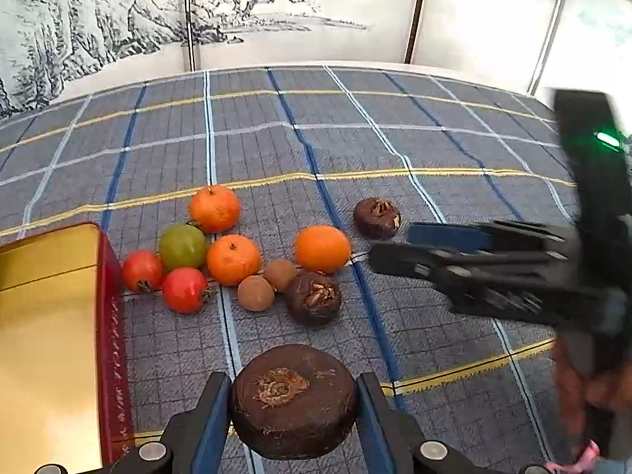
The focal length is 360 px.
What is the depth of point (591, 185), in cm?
10.6
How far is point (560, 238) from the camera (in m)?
0.17
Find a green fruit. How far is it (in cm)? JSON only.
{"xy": [183, 245], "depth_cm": 24.7}
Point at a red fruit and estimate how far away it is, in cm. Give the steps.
Location: (183, 285)
Edge pixels: (185, 267), (185, 313)
Size in pixels = 313 - 267 = 46 px
Real size ≈ 3.1 cm
Distance from the camera = focal length × real size / size in pixels = 360 × 3.1 / 46 = 24.3 cm
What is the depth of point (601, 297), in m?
0.11
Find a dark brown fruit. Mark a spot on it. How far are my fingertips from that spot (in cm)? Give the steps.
Where the fingertips would meet: pixel (293, 385), depth ≈ 13.1 cm
Dark brown fruit: pixel (294, 404), depth ≈ 10.4 cm
Forward = object depth - fingertip depth = 10.4 - 13.1 = -2.7 cm
Right of the fingertips ≈ 0.0 cm
Down from the fingertips ≈ -0.1 cm
Straight-line distance = √(forward² + right² + down²) = √((-2.7)² + 0.0² + (-0.1)²) = 2.7 cm
